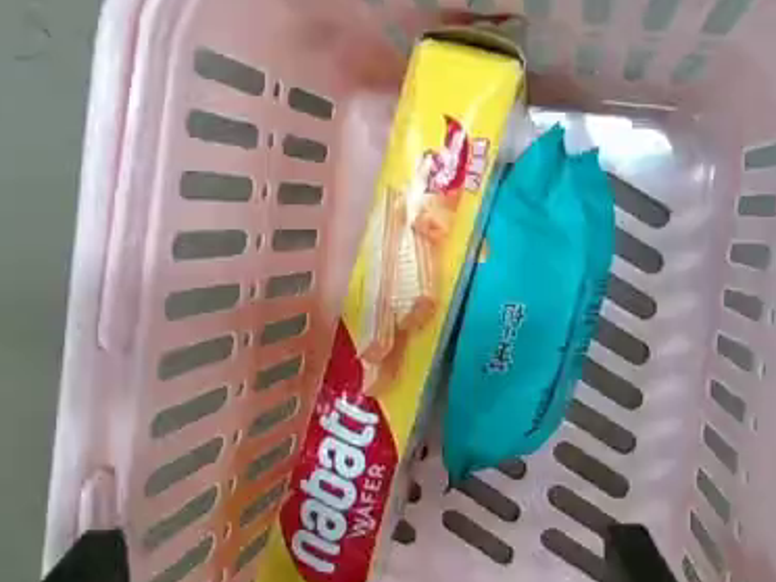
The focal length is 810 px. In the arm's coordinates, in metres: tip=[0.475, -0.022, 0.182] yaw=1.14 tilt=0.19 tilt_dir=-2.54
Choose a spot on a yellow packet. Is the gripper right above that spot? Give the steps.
Yellow packet: pixel (380, 353)
Where the gripper would land: (456, 397)
Offset right in the image ≈ -0.016 m
Offset up in the image ≈ 0.022 m
Image right, in the arm's axes = (cos(yaw), sin(yaw)) = (cos(1.14), sin(1.14)) = (0.418, 0.909)
Image up, in the arm's axes = (-sin(yaw), cos(yaw)) = (-0.909, 0.418)
Move = offset right × image right + offset up × image up = -0.016 × (0.418, 0.909) + 0.022 × (-0.909, 0.418) = (-0.027, -0.005) m
Goal = tip + move = (0.475, -0.022) + (-0.027, -0.005) = (0.448, -0.027) m
Length of the move = √((-0.027)² + (-0.005)²) = 0.027 m
Lined up (within 0.02 m)? 0.027 ≥ 0.02, so no
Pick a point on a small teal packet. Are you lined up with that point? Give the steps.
Small teal packet: pixel (524, 299)
Where the gripper would land: (456, 397)
Offset right in the image ≈ 0.024 m
Offset up in the image ≈ 0.034 m
Image right, in the arm's axes = (cos(yaw), sin(yaw)) = (cos(1.14), sin(1.14)) = (0.418, 0.909)
Image up, in the arm's axes = (-sin(yaw), cos(yaw)) = (-0.909, 0.418)
Move = offset right × image right + offset up × image up = 0.024 × (0.418, 0.909) + 0.034 × (-0.909, 0.418) = (-0.021, 0.036) m
Goal = tip + move = (0.475, -0.022) + (-0.021, 0.036) = (0.454, 0.014) m
Length of the move = √((-0.021)² + 0.036²) = 0.042 m
Lined up (within 0.02 m)? 0.042 ≥ 0.02, so no
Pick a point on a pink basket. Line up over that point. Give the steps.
Pink basket: pixel (165, 226)
Where the gripper would land: (456, 397)
Offset right in the image ≈ -0.065 m
Offset up in the image ≈ 0.060 m
Image right, in the arm's axes = (cos(yaw), sin(yaw)) = (cos(1.14), sin(1.14)) = (0.418, 0.909)
Image up, in the arm's axes = (-sin(yaw), cos(yaw)) = (-0.909, 0.418)
Move = offset right × image right + offset up × image up = -0.065 × (0.418, 0.909) + 0.060 × (-0.909, 0.418) = (-0.082, -0.034) m
Goal = tip + move = (0.475, -0.022) + (-0.082, -0.034) = (0.393, -0.056) m
Length of the move = √((-0.082)² + (-0.034)²) = 0.089 m
Lined up to begin with (within 0.02 m)? 0.089 ≥ 0.02, so no
